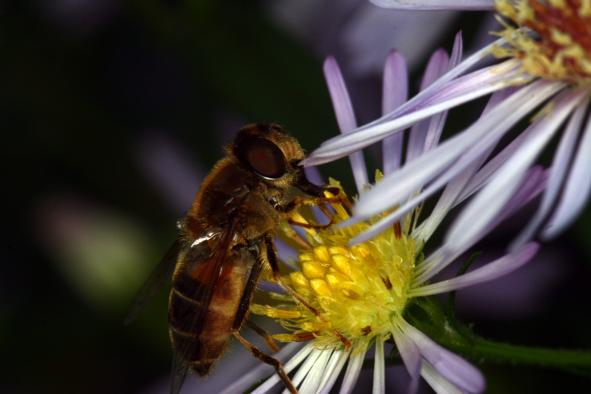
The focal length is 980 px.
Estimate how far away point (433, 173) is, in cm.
4.6
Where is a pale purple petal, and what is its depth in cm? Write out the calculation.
Location: (447, 156)
Edge pixels: (338, 225), (555, 82)
Apparent size = √((555 - 338)² + (225 - 82)²) = 260 px
Actual size ≈ 1.2 cm
Depth = focal length · actual size / apparent size = 980 · 1.2 / 260 = 4.5 cm
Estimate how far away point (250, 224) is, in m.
0.061
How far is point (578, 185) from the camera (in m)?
0.043
